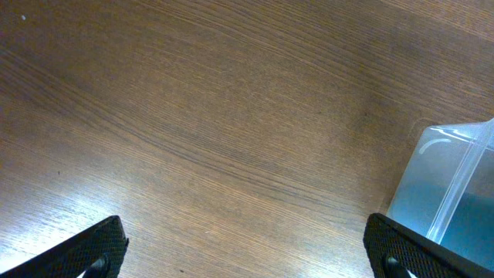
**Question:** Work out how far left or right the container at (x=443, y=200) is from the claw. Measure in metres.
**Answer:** right 0.171 metres

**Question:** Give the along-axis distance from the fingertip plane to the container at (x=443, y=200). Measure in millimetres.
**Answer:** 99 millimetres

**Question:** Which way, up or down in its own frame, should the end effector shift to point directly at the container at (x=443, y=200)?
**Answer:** down

